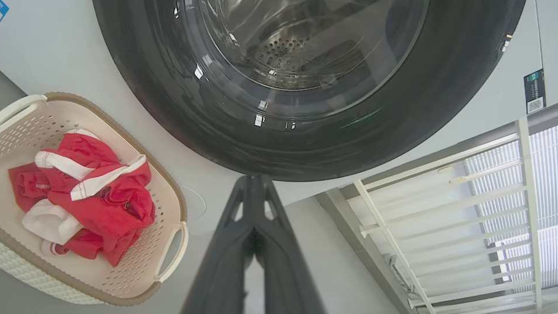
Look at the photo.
- Need depth of the perforated steel drum seen at (288, 49) from the camera. Reply in plain English.
- The camera is 398 mm from the perforated steel drum seen at (288, 49).
- How far from the camera would you say pixel (65, 124) is? Reply in plain English.
- 382 mm.
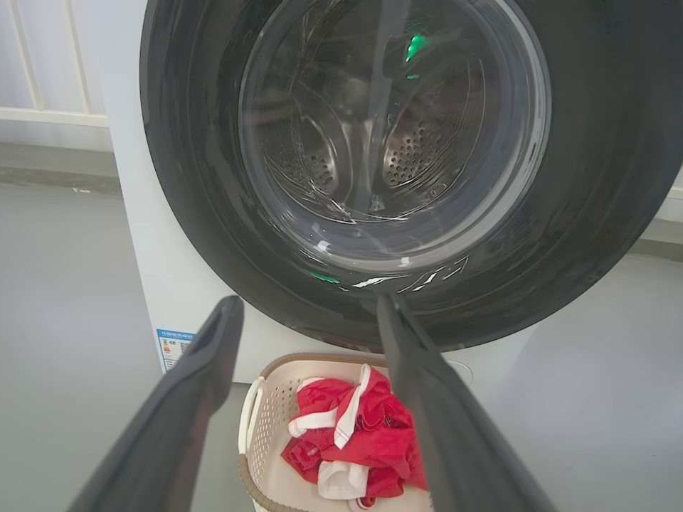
- Need depth of pixel (99, 441) from the camera. Reply in plain English.
- The camera is 486 mm from pixel (99, 441).
- How far from the camera would you say pixel (487, 218) is? Reply in plain English.
- 414 mm.
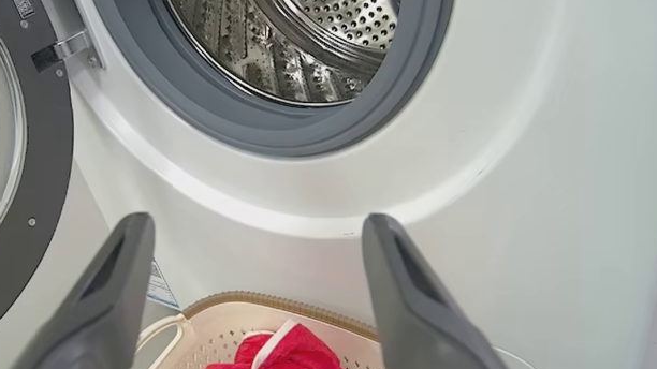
- Need depth of pixel (504, 1) from the camera. Reply in plain English.
- The camera is 316 mm from pixel (504, 1).
- How far from the camera would you say pixel (477, 259) is? Reply in plain English.
- 419 mm.
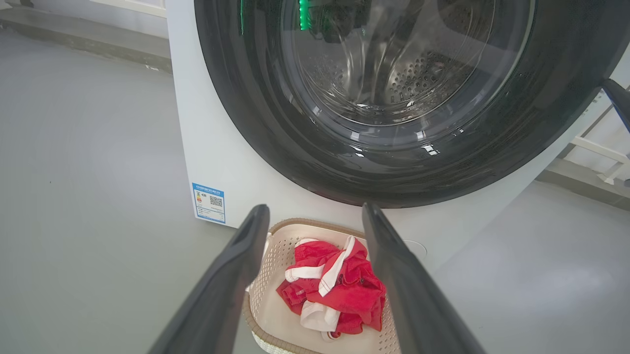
- Need depth of the black-rimmed washing machine door seen at (275, 128) from the camera. Reply in plain English.
- The camera is 338 mm from the black-rimmed washing machine door seen at (275, 128).
- How far from the camera would you say pixel (494, 93) is? Reply in plain English.
- 306 mm.
